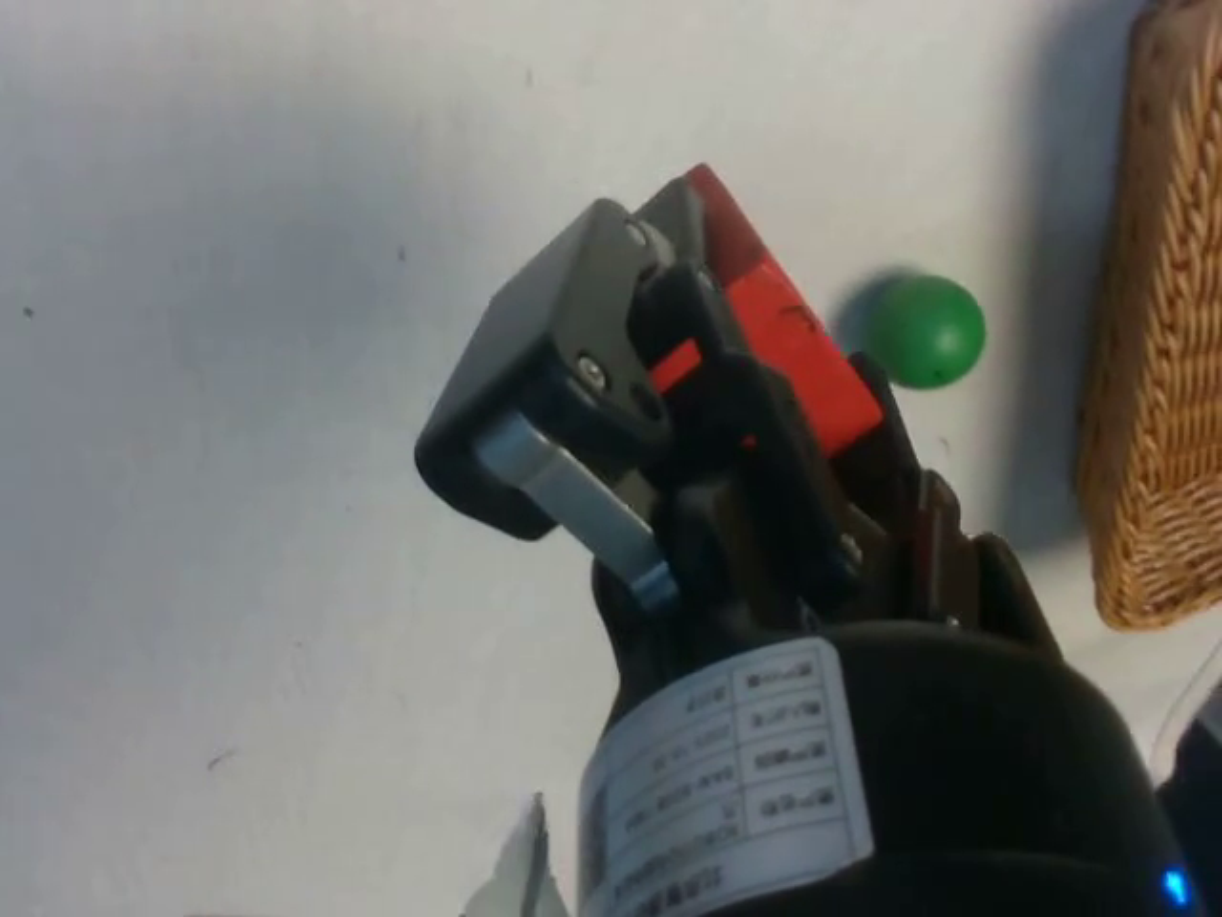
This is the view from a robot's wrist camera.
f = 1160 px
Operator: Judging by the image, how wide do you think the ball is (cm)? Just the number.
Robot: 4.2
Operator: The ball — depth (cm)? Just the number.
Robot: 42.6
